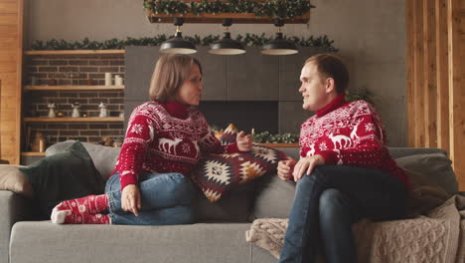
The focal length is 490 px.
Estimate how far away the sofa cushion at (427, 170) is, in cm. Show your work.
Opposite edges: (395, 159), (457, 192)
True size ≈ 38.3 cm
Size in the image = √((457 − 395)² + (192 − 159)²) = 70 px
Distance from the camera = focal length × true size ÷ size in the image = 490 × 38.3 ÷ 70 = 268.1 cm
